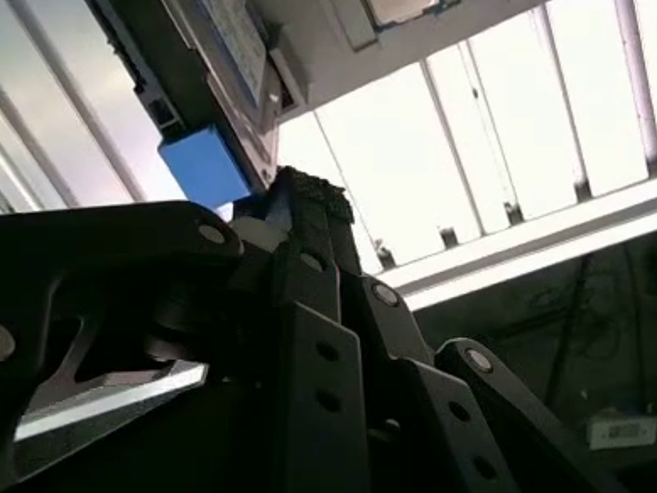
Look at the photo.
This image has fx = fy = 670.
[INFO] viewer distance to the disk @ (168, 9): 191 millimetres.
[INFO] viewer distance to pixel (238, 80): 236 millimetres.
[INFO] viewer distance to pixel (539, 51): 361 millimetres.
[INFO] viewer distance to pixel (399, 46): 345 millimetres.
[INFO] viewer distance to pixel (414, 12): 329 millimetres.
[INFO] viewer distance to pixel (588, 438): 1682 millimetres.
